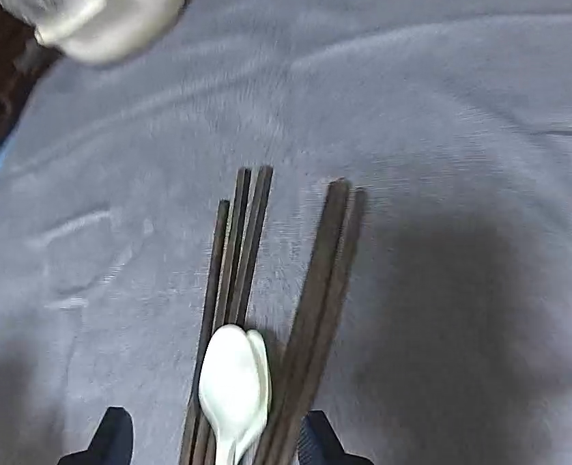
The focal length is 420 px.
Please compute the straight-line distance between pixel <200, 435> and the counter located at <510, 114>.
Estimated: 22.0 cm.

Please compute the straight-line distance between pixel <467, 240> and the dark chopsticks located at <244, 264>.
Estimated: 10.7 cm.

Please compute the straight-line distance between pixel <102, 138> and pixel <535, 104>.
Estimated: 31.3 cm.

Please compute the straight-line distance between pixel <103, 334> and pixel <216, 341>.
Estimated: 8.3 cm.

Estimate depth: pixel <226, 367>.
Its depth is about 17.2 cm.

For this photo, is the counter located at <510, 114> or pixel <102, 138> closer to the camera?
The counter located at <510, 114> is closer.

